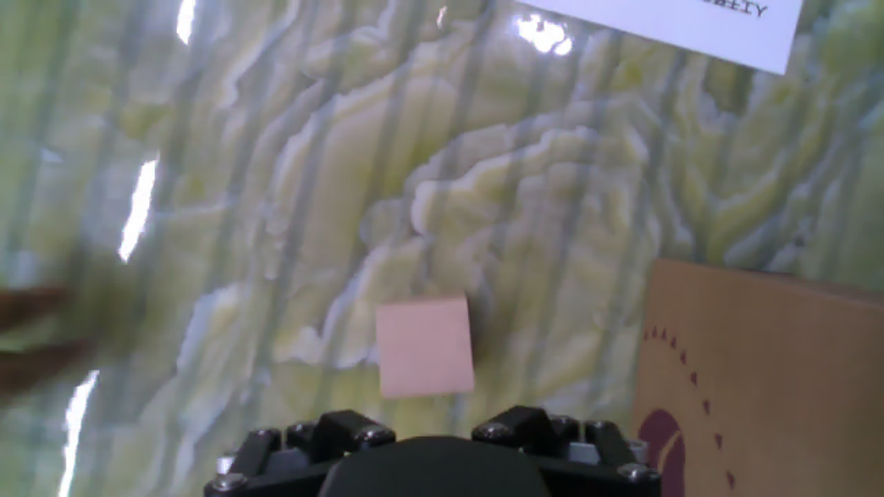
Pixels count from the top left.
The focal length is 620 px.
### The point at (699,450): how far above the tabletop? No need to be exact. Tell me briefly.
The point at (699,450) is 4 in above the tabletop.

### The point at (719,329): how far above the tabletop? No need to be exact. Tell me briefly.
Measured up from the tabletop, the point at (719,329) is at 4 in.

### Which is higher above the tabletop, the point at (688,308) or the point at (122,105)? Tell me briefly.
The one that's higher is the point at (688,308).

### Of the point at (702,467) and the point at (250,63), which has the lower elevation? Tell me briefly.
The one that's lower is the point at (250,63).

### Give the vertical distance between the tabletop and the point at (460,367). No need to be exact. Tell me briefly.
Measured up from the tabletop, the point at (460,367) is at 2 in.

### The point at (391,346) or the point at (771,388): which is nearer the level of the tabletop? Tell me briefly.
The one that's lower is the point at (391,346).

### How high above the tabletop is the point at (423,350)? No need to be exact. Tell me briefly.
Measured up from the tabletop, the point at (423,350) is at 2 in.

